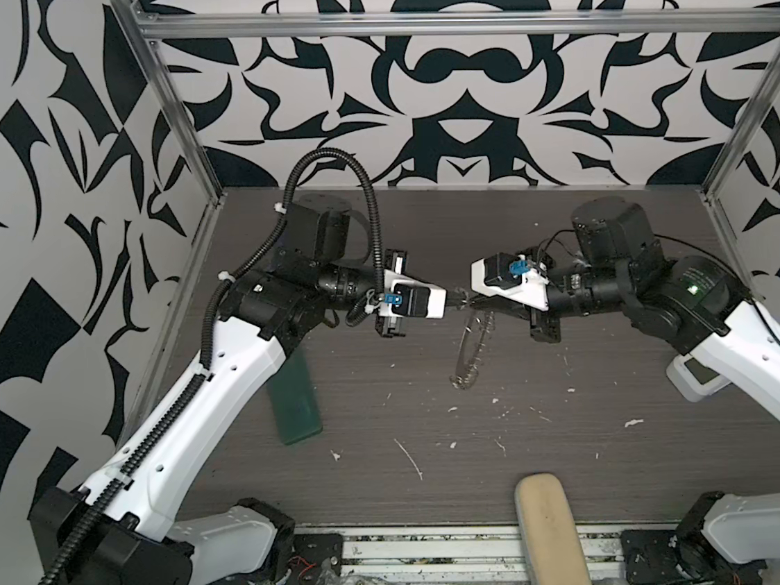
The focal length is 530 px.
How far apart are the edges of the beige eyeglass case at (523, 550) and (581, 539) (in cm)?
8.5
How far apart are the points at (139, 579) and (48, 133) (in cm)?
64.6
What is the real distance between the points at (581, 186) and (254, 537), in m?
0.980
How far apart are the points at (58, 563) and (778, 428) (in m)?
0.569
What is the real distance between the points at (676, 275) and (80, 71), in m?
0.910
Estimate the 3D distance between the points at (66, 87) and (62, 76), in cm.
2.2
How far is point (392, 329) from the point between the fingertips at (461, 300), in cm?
10.1
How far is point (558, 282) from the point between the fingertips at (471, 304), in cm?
12.5
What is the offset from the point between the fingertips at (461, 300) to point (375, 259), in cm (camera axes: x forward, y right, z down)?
-12.8, -9.0, -5.4
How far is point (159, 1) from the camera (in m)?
0.927
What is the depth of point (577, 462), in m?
0.852
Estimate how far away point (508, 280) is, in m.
0.521
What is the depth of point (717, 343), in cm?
45.9
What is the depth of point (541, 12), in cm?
94.2
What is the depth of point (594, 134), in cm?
117.4
